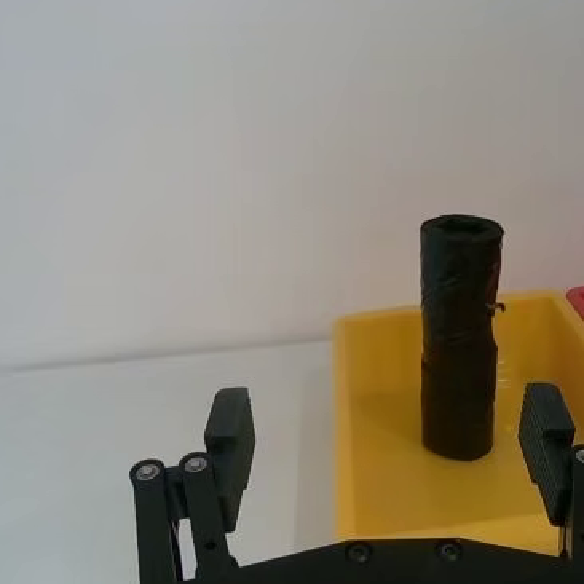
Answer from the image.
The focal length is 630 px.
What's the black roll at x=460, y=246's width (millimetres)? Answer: About 41 millimetres
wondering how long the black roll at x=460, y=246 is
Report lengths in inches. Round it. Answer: About 6 inches
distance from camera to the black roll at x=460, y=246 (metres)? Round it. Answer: About 0.35 metres
